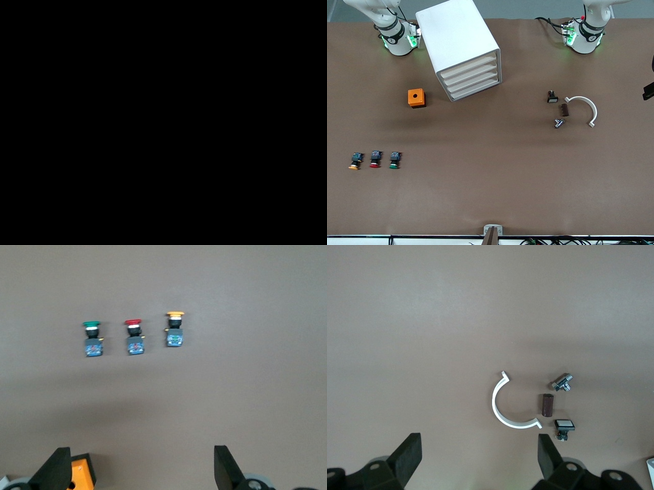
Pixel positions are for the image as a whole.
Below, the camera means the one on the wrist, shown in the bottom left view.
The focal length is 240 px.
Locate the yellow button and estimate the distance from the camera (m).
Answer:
[175, 330], 0.544 m

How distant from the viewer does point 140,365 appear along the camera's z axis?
0.579 metres

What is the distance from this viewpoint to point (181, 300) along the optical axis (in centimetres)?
56.4

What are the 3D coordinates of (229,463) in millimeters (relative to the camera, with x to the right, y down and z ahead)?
(34, 49, 126)

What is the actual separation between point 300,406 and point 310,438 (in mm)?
90

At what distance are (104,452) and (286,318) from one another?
0.548 m

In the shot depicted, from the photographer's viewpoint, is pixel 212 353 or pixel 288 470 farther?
pixel 288 470

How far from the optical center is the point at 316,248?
1.839ft

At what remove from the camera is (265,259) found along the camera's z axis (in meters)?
0.559

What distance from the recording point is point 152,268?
1.809 feet

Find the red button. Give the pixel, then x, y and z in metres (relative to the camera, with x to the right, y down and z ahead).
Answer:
(134, 337), at (-0.066, -0.069, 0.544)

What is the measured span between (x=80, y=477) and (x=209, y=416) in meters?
0.328

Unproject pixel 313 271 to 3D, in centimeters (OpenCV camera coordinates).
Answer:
(35.1, -22.5, 56.7)

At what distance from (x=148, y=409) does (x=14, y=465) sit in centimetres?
36.1

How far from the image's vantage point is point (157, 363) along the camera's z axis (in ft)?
1.903

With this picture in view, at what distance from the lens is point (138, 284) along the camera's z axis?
555mm

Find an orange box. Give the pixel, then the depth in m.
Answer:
[78,480], 0.541 m

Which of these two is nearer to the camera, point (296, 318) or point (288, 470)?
point (296, 318)

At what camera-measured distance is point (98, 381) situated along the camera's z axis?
0.579 m
